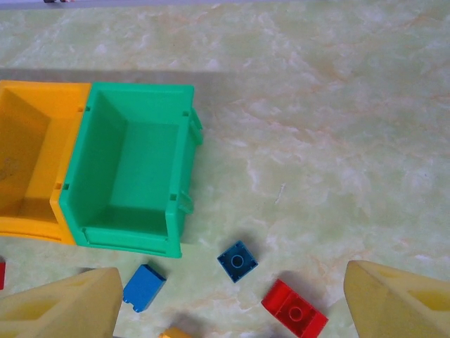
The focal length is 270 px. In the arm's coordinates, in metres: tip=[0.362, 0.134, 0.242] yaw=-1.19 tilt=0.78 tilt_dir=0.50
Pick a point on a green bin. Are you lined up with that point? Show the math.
Green bin: at (140, 90)
Where the gripper would land if lowered straight down: (255, 270)
Offset right in the picture: about -0.113 m
Offset up in the picture: about 0.188 m
Picture right, in the arm's axes = (cos(yaw), sin(yaw)) = (cos(-1.19), sin(-1.19)) = (0.372, -0.928)
Picture up, in the arm's axes = (-sin(yaw), cos(yaw)) = (0.928, 0.372)
Move = offset right * picture right + offset up * picture up = -0.113 * (0.372, -0.928) + 0.188 * (0.928, 0.372) = (0.132, 0.175) m
Target = tip + move = (0.362, 0.134) + (0.132, 0.175) = (0.494, 0.309) m
Length of the move = sqrt(0.132^2 + 0.175^2) = 0.219 m
Lined up (within 0.02 m)? 0.219 >= 0.02, so no
